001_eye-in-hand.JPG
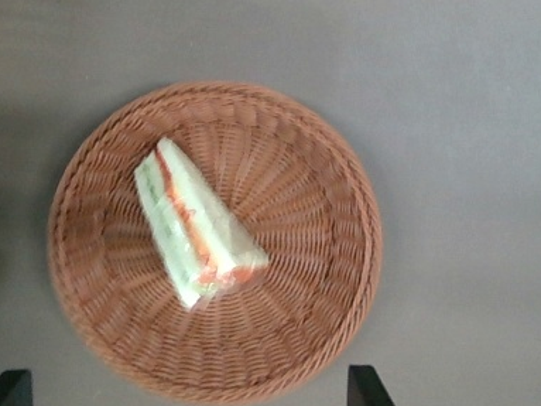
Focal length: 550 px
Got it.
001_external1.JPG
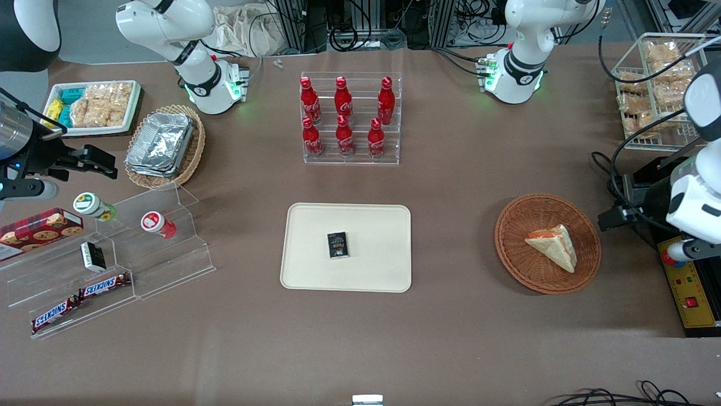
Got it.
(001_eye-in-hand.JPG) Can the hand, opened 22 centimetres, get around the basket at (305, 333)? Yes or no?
no

